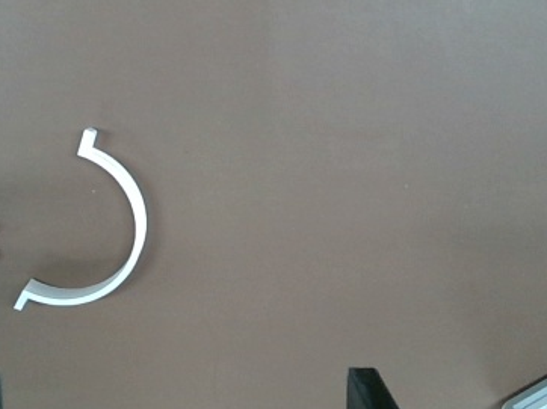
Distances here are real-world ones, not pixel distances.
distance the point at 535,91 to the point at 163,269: 15.8 inches.
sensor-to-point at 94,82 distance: 21.3 inches.
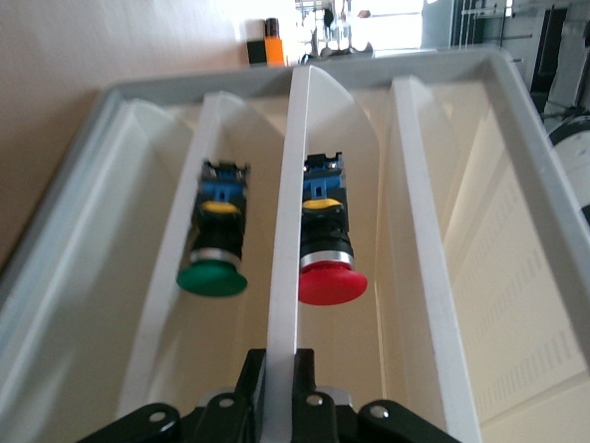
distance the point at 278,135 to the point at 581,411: 9.2 inches.
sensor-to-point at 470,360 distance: 11.5 inches.
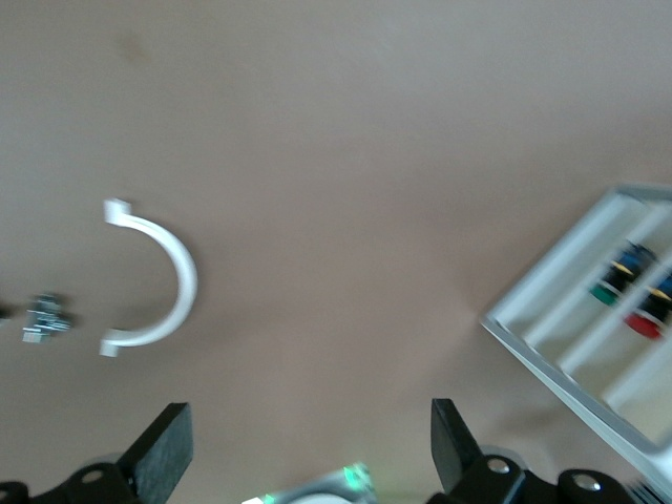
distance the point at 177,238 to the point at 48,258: 5.9 inches.
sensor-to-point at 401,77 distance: 19.1 inches.
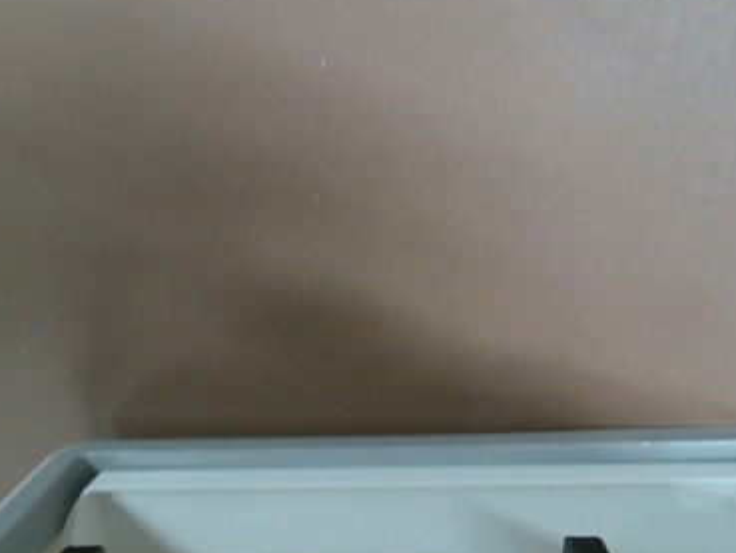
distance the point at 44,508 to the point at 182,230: 4.3 inches.
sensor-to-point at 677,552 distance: 10.6 inches.
